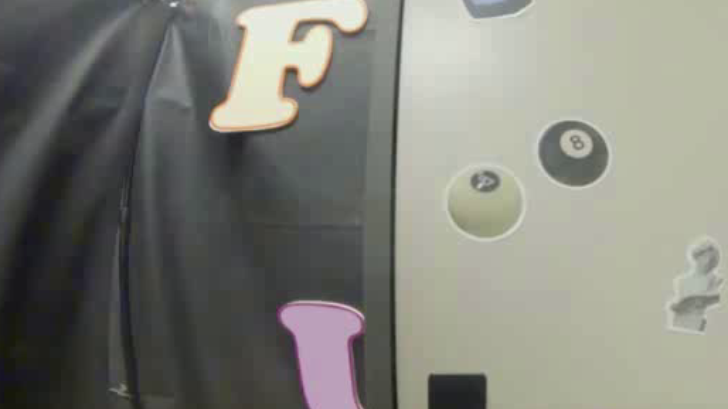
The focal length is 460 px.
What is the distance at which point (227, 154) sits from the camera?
2.811 feet

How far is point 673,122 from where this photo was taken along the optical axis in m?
0.249

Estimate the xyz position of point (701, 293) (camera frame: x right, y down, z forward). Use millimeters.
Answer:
(200, 58, 219)

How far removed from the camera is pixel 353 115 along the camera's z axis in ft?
2.637

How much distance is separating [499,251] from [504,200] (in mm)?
35

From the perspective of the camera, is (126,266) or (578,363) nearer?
(578,363)

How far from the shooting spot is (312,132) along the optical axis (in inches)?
32.14

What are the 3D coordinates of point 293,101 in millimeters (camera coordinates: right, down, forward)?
(-136, -220, 846)

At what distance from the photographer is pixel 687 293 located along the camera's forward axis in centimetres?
22.2

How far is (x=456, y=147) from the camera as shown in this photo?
0.275 metres

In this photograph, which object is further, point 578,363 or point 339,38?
point 339,38

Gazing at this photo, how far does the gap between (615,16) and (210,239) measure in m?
0.747

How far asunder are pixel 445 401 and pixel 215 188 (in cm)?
70.3

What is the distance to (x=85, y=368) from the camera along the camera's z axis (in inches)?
28.25

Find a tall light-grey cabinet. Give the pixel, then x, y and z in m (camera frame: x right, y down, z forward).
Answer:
[642,290], at (0.160, 0.056, 0.230)

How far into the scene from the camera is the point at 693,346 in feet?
0.700

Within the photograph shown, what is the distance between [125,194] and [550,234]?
87.8 centimetres

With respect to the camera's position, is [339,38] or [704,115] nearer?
[704,115]
